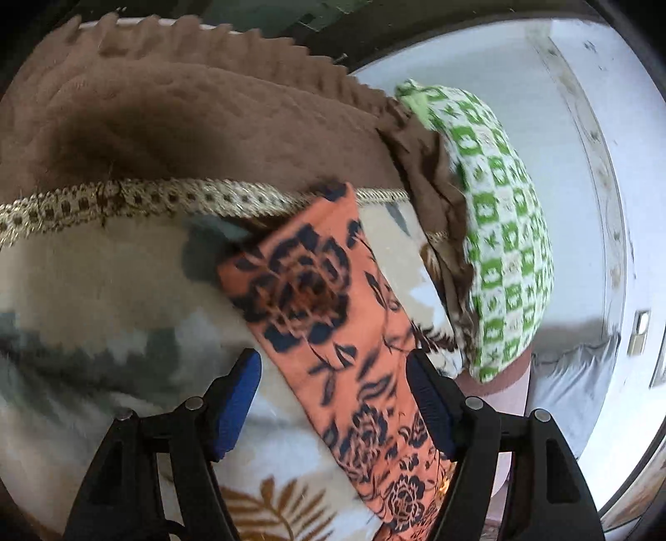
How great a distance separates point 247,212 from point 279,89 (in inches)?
3.12

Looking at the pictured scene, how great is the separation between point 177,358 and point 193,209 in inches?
2.07

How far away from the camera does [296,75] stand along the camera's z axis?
4.72 inches

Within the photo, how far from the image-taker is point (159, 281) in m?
0.07

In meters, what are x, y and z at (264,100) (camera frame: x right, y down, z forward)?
(-0.033, -0.091, 0.098)

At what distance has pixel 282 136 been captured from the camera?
10.7 centimetres

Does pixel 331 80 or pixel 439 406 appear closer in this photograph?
pixel 439 406

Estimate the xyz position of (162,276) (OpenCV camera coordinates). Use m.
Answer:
(-0.059, -0.004, 0.075)

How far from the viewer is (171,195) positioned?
0.07 m

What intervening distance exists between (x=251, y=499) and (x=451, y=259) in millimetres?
337

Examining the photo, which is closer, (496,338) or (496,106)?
(496,338)

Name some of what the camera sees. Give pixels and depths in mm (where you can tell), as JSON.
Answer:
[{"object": "green checked pillow", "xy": [504, 232], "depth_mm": 308}, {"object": "brown fringed spread", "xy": [187, 112]}, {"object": "leaf-print blanket", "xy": [104, 291]}]

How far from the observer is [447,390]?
7.7 centimetres

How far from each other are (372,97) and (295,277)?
0.21m

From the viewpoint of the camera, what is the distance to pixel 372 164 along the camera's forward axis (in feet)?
0.62

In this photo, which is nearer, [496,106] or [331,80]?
[331,80]

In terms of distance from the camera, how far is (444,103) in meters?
0.28

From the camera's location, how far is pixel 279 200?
0.10m
